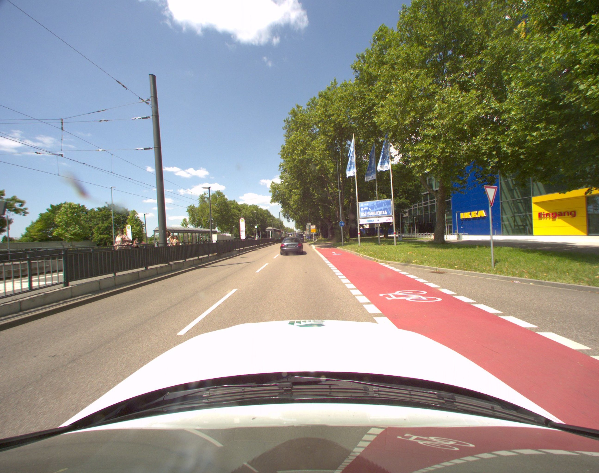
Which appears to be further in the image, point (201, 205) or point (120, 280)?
point (201, 205)

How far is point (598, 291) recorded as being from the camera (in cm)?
539

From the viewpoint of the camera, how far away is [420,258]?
10.9 m

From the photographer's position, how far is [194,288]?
22.3 feet

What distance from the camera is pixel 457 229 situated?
4415 centimetres

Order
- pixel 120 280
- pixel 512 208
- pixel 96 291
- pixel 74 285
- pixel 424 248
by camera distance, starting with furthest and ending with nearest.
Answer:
1. pixel 512 208
2. pixel 424 248
3. pixel 120 280
4. pixel 96 291
5. pixel 74 285

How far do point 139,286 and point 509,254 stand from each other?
600 inches

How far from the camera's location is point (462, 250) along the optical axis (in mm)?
13393

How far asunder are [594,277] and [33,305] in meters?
13.7

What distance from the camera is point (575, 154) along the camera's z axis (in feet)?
30.7

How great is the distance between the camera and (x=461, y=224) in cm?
4309

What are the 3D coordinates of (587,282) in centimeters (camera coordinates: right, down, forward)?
(727, 120, 574)

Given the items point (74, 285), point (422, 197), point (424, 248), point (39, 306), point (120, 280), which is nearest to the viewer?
point (39, 306)

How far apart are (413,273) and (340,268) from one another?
9.50 feet

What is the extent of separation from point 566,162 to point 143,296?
56.0 ft

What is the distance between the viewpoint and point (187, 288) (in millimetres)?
6653

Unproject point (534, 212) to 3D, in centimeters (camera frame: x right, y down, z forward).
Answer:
(3036, -298, 2950)

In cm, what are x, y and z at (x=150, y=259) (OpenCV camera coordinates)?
(-596, 92, 872)

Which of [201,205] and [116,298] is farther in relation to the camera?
[201,205]

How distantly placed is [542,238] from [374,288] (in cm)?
3177

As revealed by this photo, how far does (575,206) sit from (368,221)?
25.4 meters

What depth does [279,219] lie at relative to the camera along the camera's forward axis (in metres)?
69.1

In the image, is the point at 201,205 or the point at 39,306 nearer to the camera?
the point at 39,306
